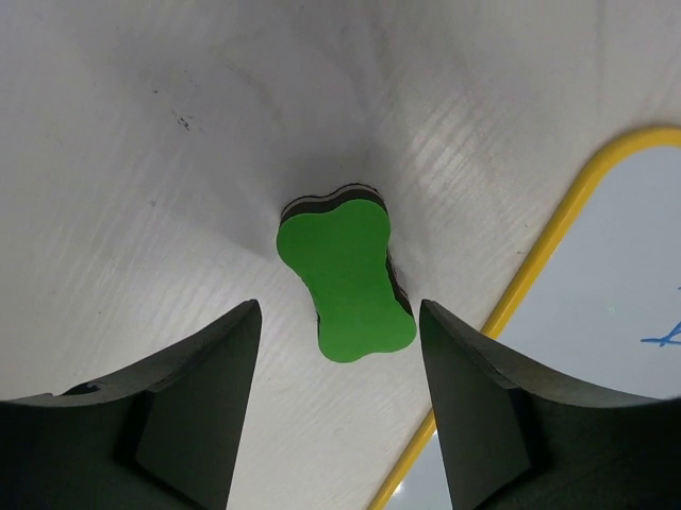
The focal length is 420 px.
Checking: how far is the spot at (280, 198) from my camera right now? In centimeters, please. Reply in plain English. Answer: 15.2 centimetres, roughly.
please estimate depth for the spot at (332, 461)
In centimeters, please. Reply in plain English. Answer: Its depth is about 23.5 centimetres.
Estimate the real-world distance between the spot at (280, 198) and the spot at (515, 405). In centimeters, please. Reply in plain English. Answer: Around 11.0 centimetres, point to point.
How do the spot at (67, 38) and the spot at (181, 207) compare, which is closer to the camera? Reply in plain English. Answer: The spot at (67, 38) is in front.
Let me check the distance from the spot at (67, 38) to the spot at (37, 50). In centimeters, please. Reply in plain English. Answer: It's about 1.0 centimetres.
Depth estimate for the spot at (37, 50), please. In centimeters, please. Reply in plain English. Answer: I'd say 12.5 centimetres.
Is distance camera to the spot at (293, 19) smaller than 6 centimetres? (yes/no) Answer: No
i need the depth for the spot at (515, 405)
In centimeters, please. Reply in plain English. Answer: It's 6.6 centimetres away.
